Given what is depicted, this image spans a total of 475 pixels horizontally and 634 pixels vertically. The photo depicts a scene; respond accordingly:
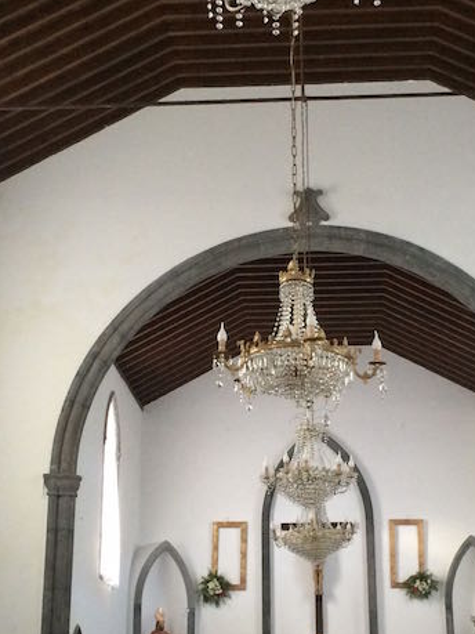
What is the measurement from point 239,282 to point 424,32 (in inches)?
194

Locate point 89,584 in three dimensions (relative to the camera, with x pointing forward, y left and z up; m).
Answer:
(14.47, 1.89, -3.41)

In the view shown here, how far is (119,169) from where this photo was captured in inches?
509

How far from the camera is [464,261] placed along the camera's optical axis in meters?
12.3

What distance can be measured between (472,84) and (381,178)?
1.39 m

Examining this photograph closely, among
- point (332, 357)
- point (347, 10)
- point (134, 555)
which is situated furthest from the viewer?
point (134, 555)

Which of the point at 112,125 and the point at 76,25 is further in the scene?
the point at 112,125

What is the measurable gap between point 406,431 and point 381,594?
2.61m

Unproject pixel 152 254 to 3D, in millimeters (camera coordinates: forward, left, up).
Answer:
(12590, 924, 672)

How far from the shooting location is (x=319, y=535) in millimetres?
14834

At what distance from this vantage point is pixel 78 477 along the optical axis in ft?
38.7

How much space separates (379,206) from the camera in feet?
41.4

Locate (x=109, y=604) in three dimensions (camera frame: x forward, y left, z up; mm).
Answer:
(15914, 1794, -4033)

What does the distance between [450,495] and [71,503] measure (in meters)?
7.95

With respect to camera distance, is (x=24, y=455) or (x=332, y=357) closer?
(x=332, y=357)

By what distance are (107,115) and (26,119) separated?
110 centimetres

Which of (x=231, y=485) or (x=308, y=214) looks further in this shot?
(x=231, y=485)

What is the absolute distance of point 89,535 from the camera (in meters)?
14.4

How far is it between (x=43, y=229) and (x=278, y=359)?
427 cm

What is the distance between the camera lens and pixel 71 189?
12864mm

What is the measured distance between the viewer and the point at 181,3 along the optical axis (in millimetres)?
11179

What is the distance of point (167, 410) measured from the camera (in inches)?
731

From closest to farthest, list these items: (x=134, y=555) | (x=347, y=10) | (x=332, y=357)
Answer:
(x=332, y=357)
(x=347, y=10)
(x=134, y=555)
